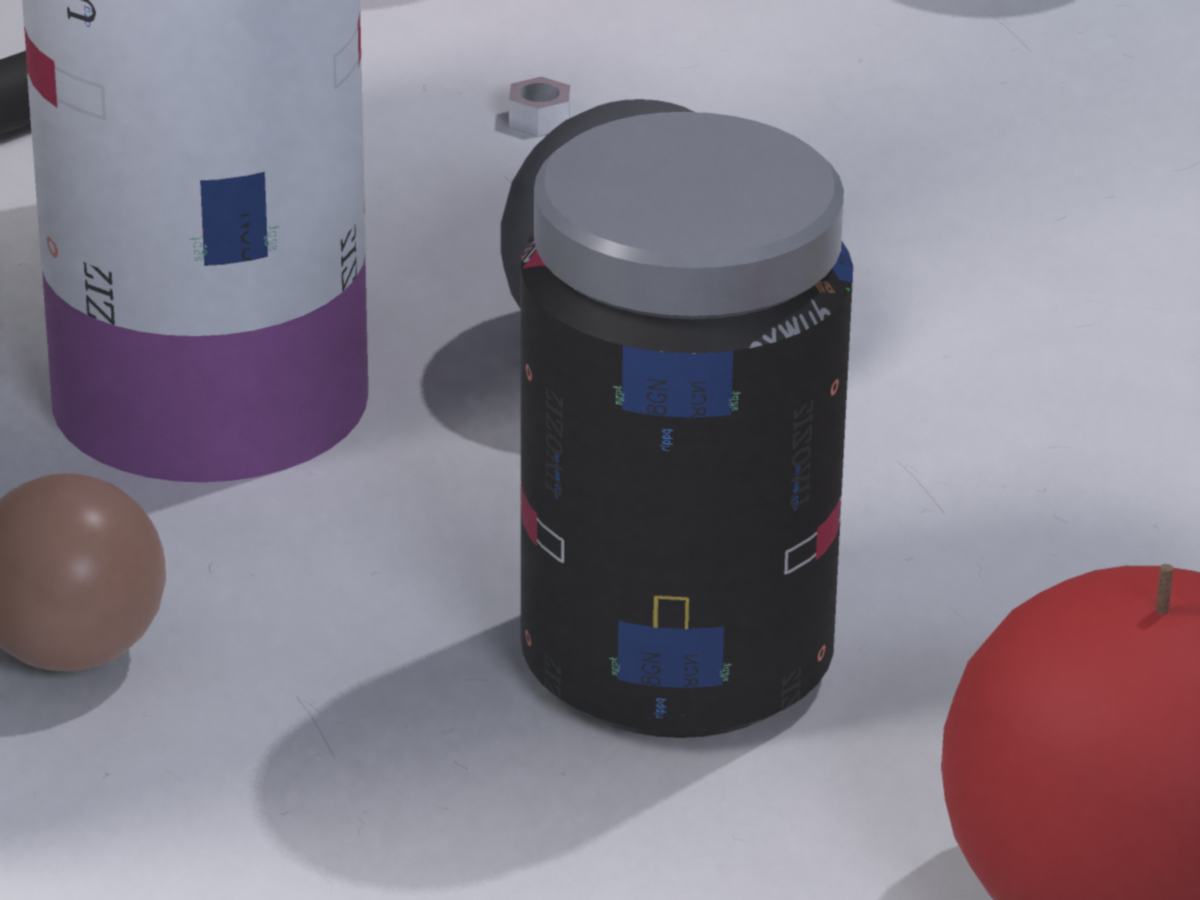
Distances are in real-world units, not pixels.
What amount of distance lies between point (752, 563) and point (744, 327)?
56 millimetres

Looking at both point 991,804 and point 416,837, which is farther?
point 416,837

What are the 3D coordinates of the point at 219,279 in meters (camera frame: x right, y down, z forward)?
(-0.086, -0.038, 0.937)

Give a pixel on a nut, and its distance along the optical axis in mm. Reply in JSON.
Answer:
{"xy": [538, 105], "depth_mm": 1106}

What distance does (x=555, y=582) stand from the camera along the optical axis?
87.2 centimetres

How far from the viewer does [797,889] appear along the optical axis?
2.767 ft

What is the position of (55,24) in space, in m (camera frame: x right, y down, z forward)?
(-0.120, -0.094, 0.915)

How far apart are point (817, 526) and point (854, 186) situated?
238 mm

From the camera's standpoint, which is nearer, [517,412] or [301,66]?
[301,66]

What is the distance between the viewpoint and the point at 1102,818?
78.1 cm

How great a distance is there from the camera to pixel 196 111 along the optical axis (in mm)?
914

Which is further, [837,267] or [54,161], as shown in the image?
[54,161]

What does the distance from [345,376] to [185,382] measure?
42 mm

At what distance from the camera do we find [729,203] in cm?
83.6

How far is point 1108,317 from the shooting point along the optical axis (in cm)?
103.4

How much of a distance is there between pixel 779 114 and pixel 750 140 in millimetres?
264

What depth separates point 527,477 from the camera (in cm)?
87.1

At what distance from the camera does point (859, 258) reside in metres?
1.06

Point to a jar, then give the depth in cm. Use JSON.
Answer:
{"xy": [682, 422], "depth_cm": 83.5}
